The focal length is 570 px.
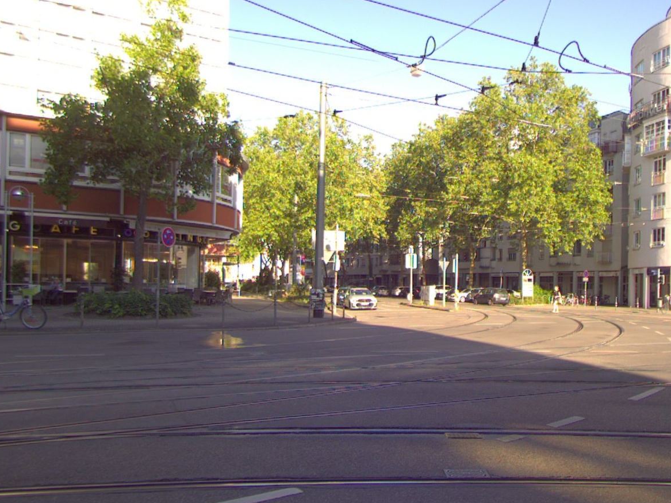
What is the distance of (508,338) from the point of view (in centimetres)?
1432

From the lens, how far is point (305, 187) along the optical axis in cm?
3301

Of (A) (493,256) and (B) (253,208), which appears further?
(A) (493,256)

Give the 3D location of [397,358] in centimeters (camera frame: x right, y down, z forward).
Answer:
(117, 194, 1048)

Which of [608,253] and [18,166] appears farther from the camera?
[608,253]

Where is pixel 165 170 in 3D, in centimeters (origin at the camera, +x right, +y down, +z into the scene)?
(-650, -300, 2274)

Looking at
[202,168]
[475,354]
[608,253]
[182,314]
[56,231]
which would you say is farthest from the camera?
[608,253]

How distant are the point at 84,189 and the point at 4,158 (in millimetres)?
3146

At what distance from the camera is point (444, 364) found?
9.84m

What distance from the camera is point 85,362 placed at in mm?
9878

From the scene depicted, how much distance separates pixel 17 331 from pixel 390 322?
37.8 ft

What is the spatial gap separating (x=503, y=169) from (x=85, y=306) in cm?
4388

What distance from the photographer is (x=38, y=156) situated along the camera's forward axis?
25654 millimetres

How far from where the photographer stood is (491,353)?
11.2m

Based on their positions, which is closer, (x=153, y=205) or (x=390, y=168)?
(x=153, y=205)

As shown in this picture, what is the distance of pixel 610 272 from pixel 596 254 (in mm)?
4036

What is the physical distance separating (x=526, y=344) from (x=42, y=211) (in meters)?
21.4

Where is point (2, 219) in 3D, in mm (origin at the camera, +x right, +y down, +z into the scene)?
(-12356, -1117, 22395)

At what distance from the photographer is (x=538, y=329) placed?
17886mm

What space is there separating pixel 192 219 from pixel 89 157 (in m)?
6.29

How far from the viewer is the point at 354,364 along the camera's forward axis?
9811 millimetres

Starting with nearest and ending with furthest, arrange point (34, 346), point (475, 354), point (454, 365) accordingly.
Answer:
point (454, 365) → point (475, 354) → point (34, 346)

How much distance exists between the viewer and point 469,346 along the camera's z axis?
12800 millimetres
